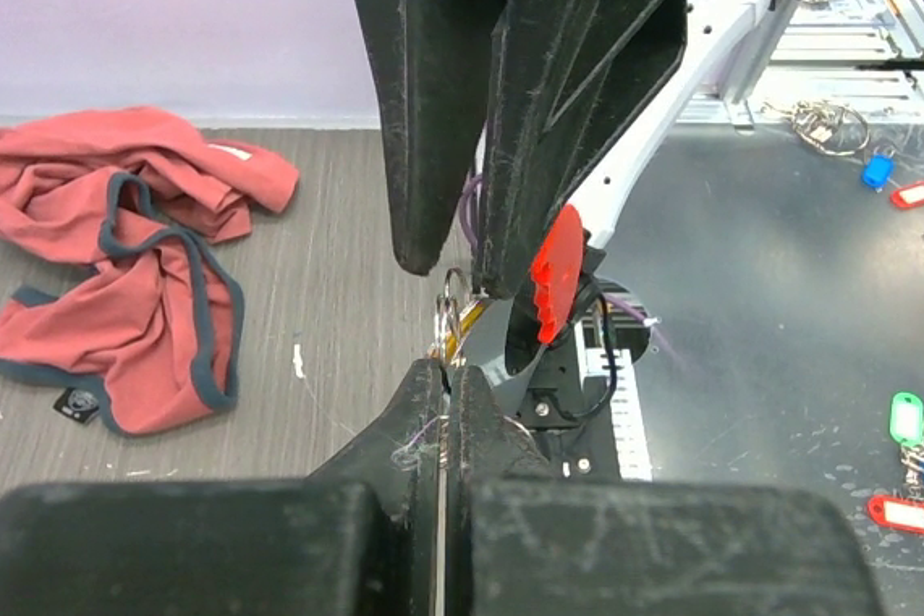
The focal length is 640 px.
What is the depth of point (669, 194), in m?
0.64
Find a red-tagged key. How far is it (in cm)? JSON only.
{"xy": [900, 514], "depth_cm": 47.7}
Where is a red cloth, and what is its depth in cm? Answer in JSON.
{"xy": [146, 333], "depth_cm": 53.3}
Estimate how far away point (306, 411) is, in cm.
52.1
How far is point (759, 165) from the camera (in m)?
0.67
